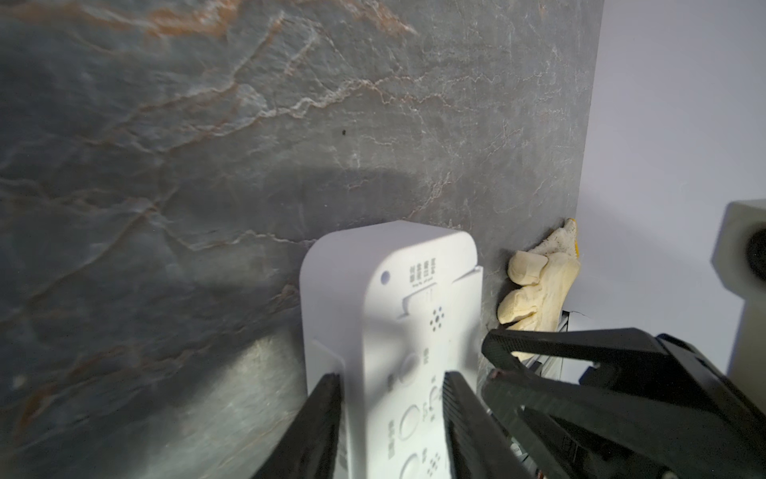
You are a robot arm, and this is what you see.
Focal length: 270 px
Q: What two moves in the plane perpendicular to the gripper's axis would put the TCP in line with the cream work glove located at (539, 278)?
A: 18.7cm to the right, 10.2cm down.
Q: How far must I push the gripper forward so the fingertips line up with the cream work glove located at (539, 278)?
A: Around 20.8cm.
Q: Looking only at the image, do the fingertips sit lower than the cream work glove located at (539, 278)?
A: Yes.
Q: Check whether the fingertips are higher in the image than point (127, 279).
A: No.
